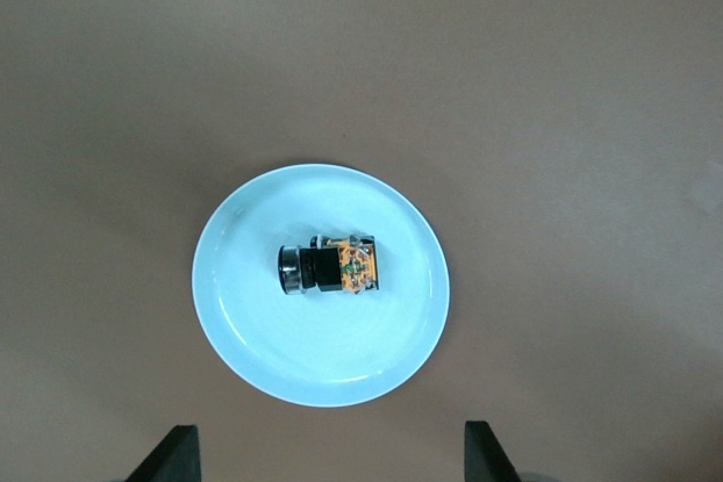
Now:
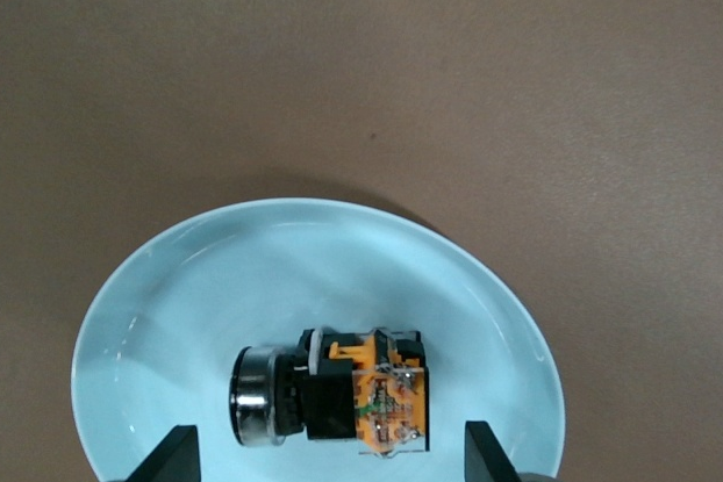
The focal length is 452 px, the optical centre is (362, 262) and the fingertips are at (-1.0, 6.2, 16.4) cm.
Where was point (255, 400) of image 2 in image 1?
[291, 268]
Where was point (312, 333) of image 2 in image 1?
[316, 238]
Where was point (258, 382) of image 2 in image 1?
[292, 261]
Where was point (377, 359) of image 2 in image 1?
[350, 243]
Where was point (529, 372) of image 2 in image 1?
[429, 251]
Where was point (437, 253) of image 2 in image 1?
[379, 191]
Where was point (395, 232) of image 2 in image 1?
[358, 182]
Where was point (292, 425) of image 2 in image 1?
[310, 283]
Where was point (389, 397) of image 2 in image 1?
[357, 260]
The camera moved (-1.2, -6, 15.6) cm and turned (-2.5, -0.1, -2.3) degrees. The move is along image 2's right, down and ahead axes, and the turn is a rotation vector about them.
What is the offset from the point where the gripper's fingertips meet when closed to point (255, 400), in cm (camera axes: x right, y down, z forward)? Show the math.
Same point in image 1: (291, 268)
Lens distortion: small
With the camera's turn undone = (291, 268) rotated by (2.5, 0.1, 2.3) degrees = (292, 245)
Parallax in y = 245 - 400 = -155 px
Pixels from centre = 245 - 262 = -17 px
Depth = (focal length * move down - pixels from centre * move ahead) / parallax = (452 * (-6) - (-17) * 15.6) / (-155) = (-2712 - (-265.2)) / (-155) = -2446.8 / (-155) = 15.8 cm
Right of the camera = (x - centre x) * depth / focal length = (255 - 362) * 15.8 / 452 = -3.7 cm
Down from the camera = (y - centre y) * depth / focal length = (400 - 262) * 15.8 / 452 = 4.8 cm
From the fingertips = (right, down, depth) - fingertips = (-3.7, 4.8, 15.8) - (-1.0, 6.2, 16.4) = (-2.7, -1.4, -0.6) cm
Would the fingertips close on that exact spot? maybe
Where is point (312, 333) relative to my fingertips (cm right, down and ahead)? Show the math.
Same point in image 1: (316, 238)
Lens distortion: small
With the camera's turn undone = (316, 238) rotated by (2.5, 0.1, 2.3) degrees = (318, 216)
Parallax in y = 216 - 333 = -117 px
Pixels from centre = 216 - 262 = -46 px
Depth = (focal length * move down - pixels from centre * move ahead) / parallax = (452 * (-6) - (-46) * 15.6) / (-117) = (-2712 - (-717.6)) / (-117) = -1994.4 / (-117) = 17.0 cm
Right of the camera = (x - centre x) * depth / focal length = (312 - 362) * 17.0 / 452 = -1.9 cm
Down from the camera = (y - centre y) * depth / focal length = (333 - 262) * 17.0 / 452 = 2.7 cm
From the fingertips = (right, down, depth) - fingertips = (-1.9, 2.7, 17.0) - (-1.0, 6.2, 16.4) = (-0.9, -3.5, 0.6) cm
Would the fingertips close on that exact spot? no
